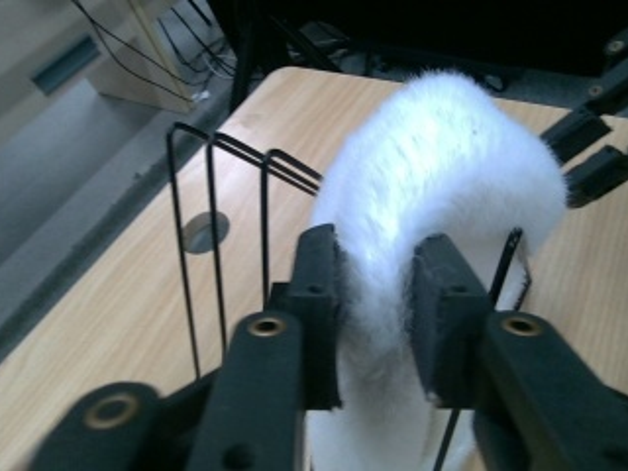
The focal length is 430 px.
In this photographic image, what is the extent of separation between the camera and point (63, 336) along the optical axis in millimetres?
367

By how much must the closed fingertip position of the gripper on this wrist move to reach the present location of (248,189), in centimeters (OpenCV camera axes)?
(-7.7, -5.3, 30.7)

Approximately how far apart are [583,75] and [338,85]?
0.987m

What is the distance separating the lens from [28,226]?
1.411 meters

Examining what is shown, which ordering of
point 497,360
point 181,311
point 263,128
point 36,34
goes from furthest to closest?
point 36,34 → point 263,128 → point 181,311 → point 497,360

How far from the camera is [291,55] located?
5.110 feet

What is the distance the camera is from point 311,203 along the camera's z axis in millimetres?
390

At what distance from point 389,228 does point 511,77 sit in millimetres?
1378

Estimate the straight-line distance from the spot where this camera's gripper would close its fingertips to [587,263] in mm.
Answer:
256

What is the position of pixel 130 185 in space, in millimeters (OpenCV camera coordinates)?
(-600, -164, 1411)

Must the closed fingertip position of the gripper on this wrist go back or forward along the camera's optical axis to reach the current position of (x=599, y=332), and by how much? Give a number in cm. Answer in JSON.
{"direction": "forward", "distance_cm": 15.2}

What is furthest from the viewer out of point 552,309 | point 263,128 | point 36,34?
point 36,34

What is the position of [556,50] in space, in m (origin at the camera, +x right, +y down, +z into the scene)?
(0.650, -0.498, 1.116)

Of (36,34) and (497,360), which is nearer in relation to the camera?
(497,360)

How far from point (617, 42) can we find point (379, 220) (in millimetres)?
194

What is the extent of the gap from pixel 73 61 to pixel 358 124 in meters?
1.132

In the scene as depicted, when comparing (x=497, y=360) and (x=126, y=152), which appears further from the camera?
(x=126, y=152)

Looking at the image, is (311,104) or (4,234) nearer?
(311,104)

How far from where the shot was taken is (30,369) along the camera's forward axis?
13.95 inches

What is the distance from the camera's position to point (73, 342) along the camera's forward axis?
0.361 metres

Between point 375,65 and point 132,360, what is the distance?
1.443m

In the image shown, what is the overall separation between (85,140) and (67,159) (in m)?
0.103

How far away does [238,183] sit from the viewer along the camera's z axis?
429mm

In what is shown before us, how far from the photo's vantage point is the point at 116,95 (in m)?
1.756

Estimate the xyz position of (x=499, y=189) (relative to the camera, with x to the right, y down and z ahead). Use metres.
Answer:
(0.048, -0.012, 0.108)

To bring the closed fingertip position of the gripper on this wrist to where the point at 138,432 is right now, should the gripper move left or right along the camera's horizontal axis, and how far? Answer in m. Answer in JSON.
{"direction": "left", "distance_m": 0.035}

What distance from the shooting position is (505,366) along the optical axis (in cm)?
6.1
